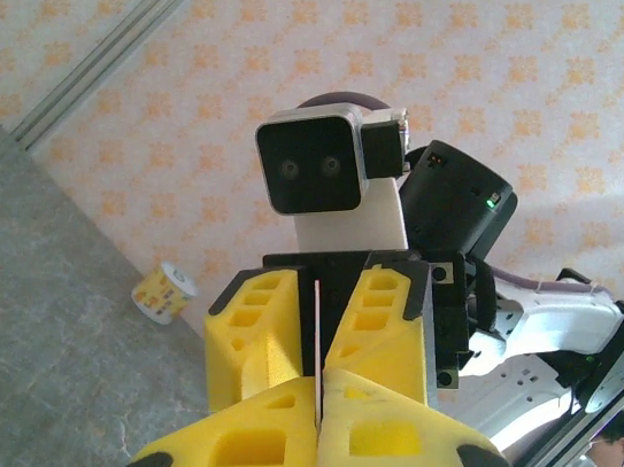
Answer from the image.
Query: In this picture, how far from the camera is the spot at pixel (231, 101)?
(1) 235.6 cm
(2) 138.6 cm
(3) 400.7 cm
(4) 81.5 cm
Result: 4
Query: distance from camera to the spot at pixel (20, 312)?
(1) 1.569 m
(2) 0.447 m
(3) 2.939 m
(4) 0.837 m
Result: 2
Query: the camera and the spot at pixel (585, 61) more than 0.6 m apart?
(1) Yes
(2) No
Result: 1
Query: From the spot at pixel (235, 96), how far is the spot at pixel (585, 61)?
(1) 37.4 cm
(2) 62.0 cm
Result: 2
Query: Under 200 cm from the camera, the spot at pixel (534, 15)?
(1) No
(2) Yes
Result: 2
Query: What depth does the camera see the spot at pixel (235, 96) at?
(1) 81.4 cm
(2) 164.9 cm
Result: 1
